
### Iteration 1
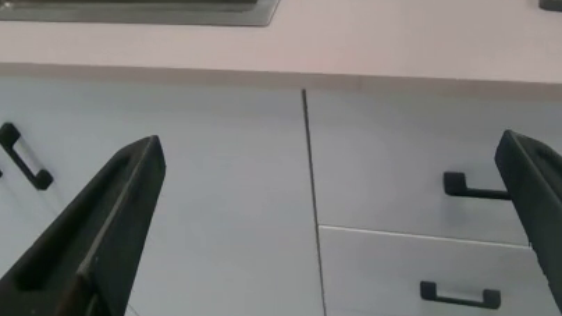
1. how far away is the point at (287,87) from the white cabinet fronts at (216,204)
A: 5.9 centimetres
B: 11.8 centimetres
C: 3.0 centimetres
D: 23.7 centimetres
D
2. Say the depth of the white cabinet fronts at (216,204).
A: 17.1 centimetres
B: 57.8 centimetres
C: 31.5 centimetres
B
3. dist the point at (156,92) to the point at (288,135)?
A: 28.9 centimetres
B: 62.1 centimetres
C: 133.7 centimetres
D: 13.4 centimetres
D

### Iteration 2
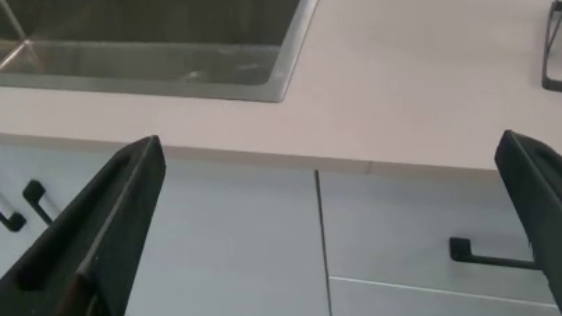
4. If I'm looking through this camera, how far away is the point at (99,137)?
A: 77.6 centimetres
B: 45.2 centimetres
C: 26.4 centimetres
B
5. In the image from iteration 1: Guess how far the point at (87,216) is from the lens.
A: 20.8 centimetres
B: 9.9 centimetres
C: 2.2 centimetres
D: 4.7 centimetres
B
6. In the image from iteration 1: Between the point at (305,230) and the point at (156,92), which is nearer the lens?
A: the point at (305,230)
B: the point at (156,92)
B
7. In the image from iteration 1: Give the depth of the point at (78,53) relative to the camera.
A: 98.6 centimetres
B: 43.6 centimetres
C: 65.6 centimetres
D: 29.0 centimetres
B
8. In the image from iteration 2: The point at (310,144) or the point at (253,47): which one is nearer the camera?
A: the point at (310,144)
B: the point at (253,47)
A
